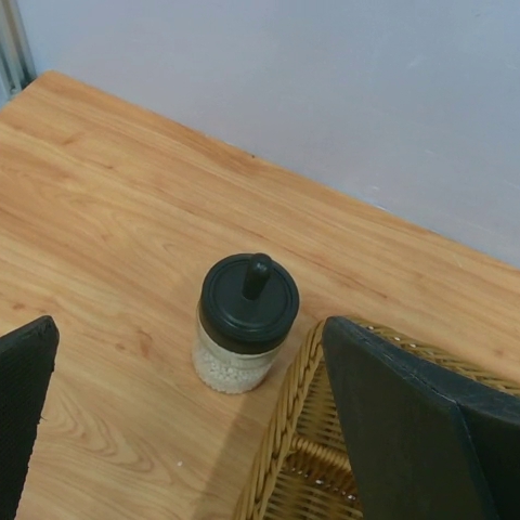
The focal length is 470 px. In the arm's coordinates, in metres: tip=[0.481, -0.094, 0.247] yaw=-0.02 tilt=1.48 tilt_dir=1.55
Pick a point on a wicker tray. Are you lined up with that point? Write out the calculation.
Wicker tray: pixel (299, 486)
Where the gripper would land if lowered straight down: (171, 469)
Offset right in the image ≈ 0.090 m
Offset up in the image ≈ -0.010 m
Image right, in the arm's axes = (cos(yaw), sin(yaw)) = (cos(-0.02), sin(-0.02)) = (1.000, -0.020)
Image up, in the arm's axes = (-sin(yaw), cos(yaw)) = (0.020, 1.000)
Move = offset right × image right + offset up × image up = 0.090 × (1.000, -0.020) + (-0.010) × (0.020, 1.000) = (0.090, -0.012) m
Goal = tip + move = (0.481, -0.094) + (0.090, -0.012) = (0.571, -0.106) m
Length of the move = √(0.090² + (-0.012)²) = 0.091 m
Lined up (within 0.02 m)? 0.091 ≥ 0.02, so no
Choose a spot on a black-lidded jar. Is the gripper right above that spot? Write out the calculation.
Black-lidded jar: pixel (248, 300)
Where the gripper would land if lowered straight down: (171, 469)
Offset right in the image ≈ 0.040 m
Offset up in the image ≈ 0.077 m
Image right, in the arm's axes = (cos(yaw), sin(yaw)) = (cos(-0.02), sin(-0.02)) = (1.000, -0.020)
Image up, in the arm's axes = (-sin(yaw), cos(yaw)) = (0.020, 1.000)
Move = offset right × image right + offset up × image up = 0.040 × (1.000, -0.020) + 0.077 × (0.020, 1.000) = (0.042, 0.076) m
Goal = tip + move = (0.481, -0.094) + (0.042, 0.076) = (0.523, -0.018) m
Length of the move = √(0.042² + 0.076²) = 0.087 m
Lined up (within 0.02 m)? 0.087 ≥ 0.02, so no
